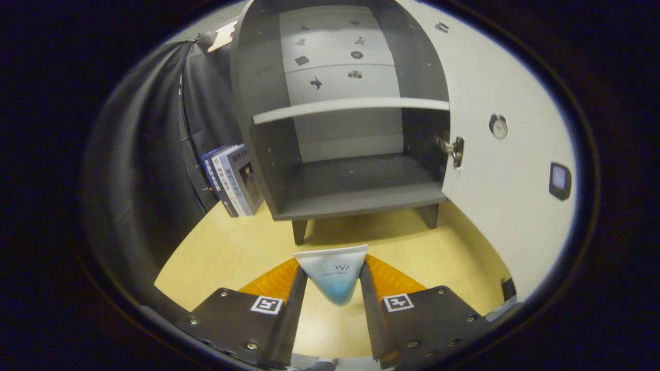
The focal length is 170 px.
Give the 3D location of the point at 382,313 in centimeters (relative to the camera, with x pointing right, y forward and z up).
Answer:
(2.2, 5.5, -6.4)

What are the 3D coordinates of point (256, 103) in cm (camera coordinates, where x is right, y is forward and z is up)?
(-13.6, 23.5, 17.9)

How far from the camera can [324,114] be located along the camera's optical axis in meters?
0.455

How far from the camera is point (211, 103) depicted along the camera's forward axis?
0.514 metres

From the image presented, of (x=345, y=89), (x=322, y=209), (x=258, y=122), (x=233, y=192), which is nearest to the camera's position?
(x=258, y=122)

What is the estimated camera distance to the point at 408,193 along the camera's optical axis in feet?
1.064

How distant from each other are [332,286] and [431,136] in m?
0.372

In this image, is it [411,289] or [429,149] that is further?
[429,149]

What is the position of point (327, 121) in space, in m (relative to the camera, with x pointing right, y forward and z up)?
(-0.019, 0.470, 0.244)

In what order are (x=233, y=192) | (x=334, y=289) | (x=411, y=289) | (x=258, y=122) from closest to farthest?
(x=411, y=289), (x=334, y=289), (x=258, y=122), (x=233, y=192)

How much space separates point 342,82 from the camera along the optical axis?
39.7 centimetres

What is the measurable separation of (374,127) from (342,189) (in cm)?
26.5

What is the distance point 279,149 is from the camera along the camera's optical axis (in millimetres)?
348

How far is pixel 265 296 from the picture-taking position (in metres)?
0.072

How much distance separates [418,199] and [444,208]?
20.8 cm

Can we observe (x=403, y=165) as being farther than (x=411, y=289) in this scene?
Yes

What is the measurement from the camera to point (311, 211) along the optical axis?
1.082 feet

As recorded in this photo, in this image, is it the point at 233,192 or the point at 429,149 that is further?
the point at 233,192

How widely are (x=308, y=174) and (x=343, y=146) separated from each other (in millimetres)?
157

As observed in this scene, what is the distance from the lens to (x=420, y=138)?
375mm

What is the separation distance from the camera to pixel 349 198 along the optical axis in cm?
34.9

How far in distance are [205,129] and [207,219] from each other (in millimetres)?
485

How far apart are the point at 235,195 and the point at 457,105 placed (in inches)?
25.00
